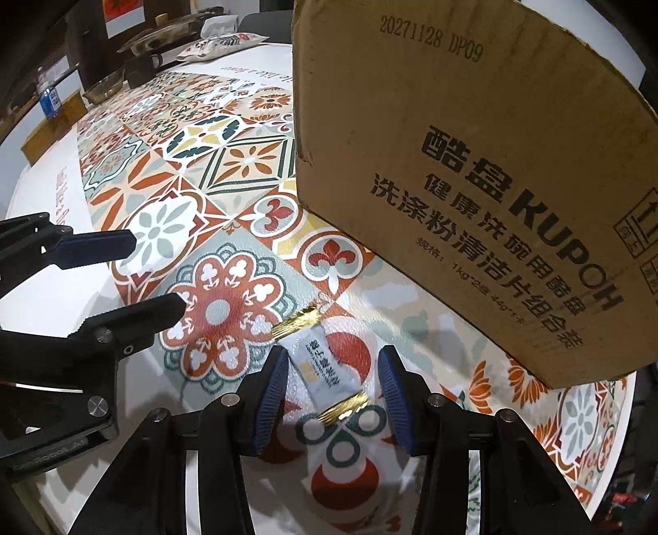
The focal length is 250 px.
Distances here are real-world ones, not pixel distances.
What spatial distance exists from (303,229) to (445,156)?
0.349ft

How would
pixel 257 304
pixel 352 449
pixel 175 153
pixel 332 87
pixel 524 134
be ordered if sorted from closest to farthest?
1. pixel 524 134
2. pixel 332 87
3. pixel 352 449
4. pixel 257 304
5. pixel 175 153

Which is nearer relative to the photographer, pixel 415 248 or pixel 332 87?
pixel 332 87

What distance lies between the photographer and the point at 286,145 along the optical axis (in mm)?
204

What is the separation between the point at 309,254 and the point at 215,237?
6.6 cm

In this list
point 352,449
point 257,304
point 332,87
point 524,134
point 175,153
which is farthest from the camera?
point 175,153

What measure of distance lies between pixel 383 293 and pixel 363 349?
3.6cm

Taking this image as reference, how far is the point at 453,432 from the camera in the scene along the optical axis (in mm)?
61

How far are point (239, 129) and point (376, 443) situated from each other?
29.1cm

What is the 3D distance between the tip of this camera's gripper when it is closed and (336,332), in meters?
0.012

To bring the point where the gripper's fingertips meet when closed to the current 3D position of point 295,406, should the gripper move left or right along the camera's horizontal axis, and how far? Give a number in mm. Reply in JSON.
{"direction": "left", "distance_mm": 20}

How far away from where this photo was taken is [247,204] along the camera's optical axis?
6.74 inches

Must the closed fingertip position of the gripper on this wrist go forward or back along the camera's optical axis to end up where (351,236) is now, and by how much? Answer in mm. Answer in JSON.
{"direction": "forward", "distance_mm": 32}

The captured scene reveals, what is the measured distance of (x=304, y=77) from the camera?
0.081 m

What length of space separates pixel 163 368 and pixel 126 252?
0.074 m

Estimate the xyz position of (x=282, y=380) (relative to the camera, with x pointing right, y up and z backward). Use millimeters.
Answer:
(-23, -45, -111)

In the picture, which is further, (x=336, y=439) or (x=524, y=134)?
(x=336, y=439)

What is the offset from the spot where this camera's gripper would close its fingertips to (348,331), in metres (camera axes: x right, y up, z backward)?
(0.007, 0.011, -0.007)

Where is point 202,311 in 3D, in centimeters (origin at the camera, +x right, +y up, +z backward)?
(-7.6, -1.6, -13.4)

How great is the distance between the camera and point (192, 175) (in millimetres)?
184

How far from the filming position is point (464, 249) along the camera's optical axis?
0.334 feet

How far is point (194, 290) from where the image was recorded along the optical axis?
139 mm

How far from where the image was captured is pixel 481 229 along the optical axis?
8.7cm

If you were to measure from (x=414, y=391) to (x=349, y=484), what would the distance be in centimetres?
6.8

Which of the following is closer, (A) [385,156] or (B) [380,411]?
(A) [385,156]

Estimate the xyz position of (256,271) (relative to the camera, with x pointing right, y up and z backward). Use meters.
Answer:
(-0.046, 0.007, -0.148)

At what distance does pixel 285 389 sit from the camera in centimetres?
11.6
